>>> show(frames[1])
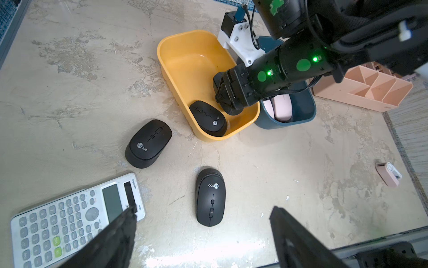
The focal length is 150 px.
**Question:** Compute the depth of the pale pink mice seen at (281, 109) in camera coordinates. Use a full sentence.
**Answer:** The depth of the pale pink mice seen at (281, 109) is 39.3 centimetres.

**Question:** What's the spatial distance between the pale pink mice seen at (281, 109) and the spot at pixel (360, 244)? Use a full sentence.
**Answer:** Taking depth into account, the pale pink mice seen at (281, 109) and the spot at pixel (360, 244) are 36.2 centimetres apart.

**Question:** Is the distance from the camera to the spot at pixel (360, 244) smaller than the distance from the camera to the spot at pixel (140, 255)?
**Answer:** no

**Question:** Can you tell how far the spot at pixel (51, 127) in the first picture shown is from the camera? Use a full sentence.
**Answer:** Along the camera's viewing axis, the spot at pixel (51, 127) in the first picture shown is 27.0 centimetres out.

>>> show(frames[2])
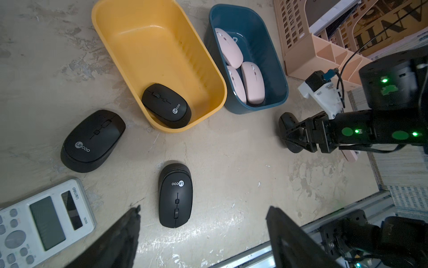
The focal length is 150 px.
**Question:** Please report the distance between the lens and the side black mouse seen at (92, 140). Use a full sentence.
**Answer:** The camera is separated from the side black mouse seen at (92, 140) by 22.5 centimetres.

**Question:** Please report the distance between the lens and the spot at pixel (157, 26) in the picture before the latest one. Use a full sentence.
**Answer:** In camera coordinates, the spot at pixel (157, 26) in the picture before the latest one has a depth of 40.4 centimetres.

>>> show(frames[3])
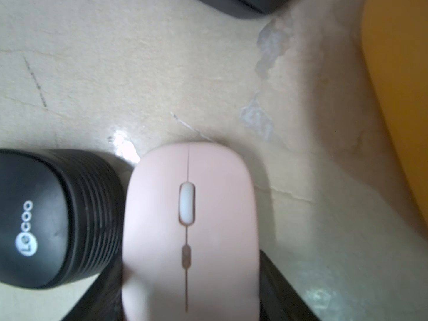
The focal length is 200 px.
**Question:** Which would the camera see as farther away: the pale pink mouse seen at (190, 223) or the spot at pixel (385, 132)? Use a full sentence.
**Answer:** Ranking the pale pink mouse seen at (190, 223) and the spot at pixel (385, 132) by depth, the farther comes out as the spot at pixel (385, 132).

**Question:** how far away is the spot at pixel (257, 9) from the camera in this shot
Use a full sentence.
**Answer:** The spot at pixel (257, 9) is at a depth of 8.7 centimetres.

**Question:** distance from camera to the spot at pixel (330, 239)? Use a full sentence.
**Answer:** The spot at pixel (330, 239) has a depth from the camera of 10.5 centimetres.

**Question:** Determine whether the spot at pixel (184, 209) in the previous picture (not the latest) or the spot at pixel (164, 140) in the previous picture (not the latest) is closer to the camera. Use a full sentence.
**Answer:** Of the spot at pixel (164, 140) in the previous picture (not the latest) and the spot at pixel (184, 209) in the previous picture (not the latest), the one nearer the lens is the spot at pixel (184, 209) in the previous picture (not the latest).

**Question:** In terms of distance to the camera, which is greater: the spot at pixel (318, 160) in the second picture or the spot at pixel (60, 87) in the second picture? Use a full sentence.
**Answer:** For the spot at pixel (318, 160) in the second picture versus the spot at pixel (60, 87) in the second picture, the deeper object is the spot at pixel (318, 160) in the second picture.

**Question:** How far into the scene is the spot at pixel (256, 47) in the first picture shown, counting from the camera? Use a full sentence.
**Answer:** In camera coordinates, the spot at pixel (256, 47) in the first picture shown has a depth of 24.9 centimetres.

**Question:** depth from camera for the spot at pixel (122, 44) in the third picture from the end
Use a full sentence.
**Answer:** The estimated depth of the spot at pixel (122, 44) in the third picture from the end from the camera is 36.1 centimetres.

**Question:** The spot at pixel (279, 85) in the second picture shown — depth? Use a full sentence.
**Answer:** As far as I can tell, the spot at pixel (279, 85) in the second picture shown is 36.9 centimetres from the camera.

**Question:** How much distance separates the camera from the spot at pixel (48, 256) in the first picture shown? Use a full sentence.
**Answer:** The estimated depth of the spot at pixel (48, 256) in the first picture shown from the camera is 20.9 centimetres.

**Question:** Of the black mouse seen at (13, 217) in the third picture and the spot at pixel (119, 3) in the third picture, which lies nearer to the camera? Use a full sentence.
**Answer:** Between the spot at pixel (119, 3) in the third picture and the black mouse seen at (13, 217) in the third picture, the nearer to the camera turns out to be the black mouse seen at (13, 217) in the third picture.

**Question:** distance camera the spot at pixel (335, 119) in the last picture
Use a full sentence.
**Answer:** The estimated depth of the spot at pixel (335, 119) in the last picture from the camera is 10.2 centimetres.

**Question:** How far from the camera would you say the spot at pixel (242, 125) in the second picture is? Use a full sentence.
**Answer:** Seen from the camera, the spot at pixel (242, 125) in the second picture lies at a depth of 36.4 centimetres.

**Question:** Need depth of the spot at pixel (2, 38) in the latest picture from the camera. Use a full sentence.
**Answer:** The depth of the spot at pixel (2, 38) in the latest picture is 9.8 centimetres.

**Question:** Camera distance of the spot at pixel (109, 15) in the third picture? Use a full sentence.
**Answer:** Measured from the camera, the spot at pixel (109, 15) in the third picture is 9.8 centimetres away.

